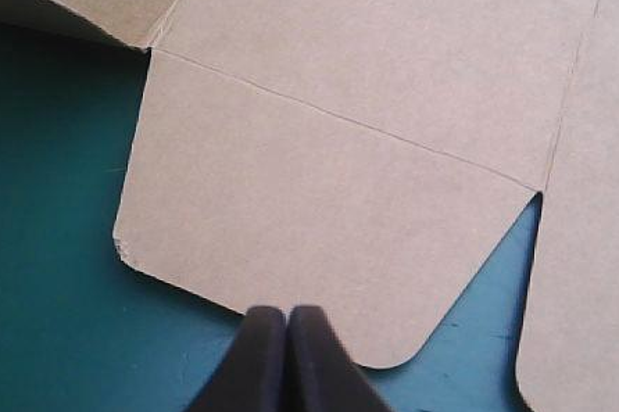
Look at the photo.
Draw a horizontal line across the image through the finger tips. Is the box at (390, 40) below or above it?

Above

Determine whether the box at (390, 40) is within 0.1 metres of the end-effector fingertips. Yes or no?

No

